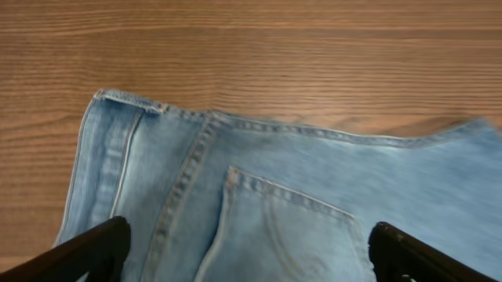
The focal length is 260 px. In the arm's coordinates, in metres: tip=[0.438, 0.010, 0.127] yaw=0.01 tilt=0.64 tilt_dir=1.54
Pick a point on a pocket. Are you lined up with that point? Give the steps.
Pocket: at (290, 234)
Spot straight below the gripper: (245, 206)
Error right in the image ≈ 0.040 m
Error up in the image ≈ -0.023 m
Image right, in the arm's axes = (cos(yaw), sin(yaw)) = (cos(0.01), sin(0.01)) = (1.000, 0.010)
Image up, in the arm's axes = (-sin(yaw), cos(yaw)) = (-0.010, 1.000)
Move = error right × image right + error up × image up = 0.040 × (1.000, 0.010) + (-0.023) × (-0.010, 1.000) = (0.040, -0.023) m
New position = tip + move = (0.438, 0.010) + (0.040, -0.023) = (0.478, -0.013) m
Length of the move = √(0.040² + (-0.023)²) = 0.046 m
Lined up (within 0.02 m)? 0.046 ≥ 0.02, so no
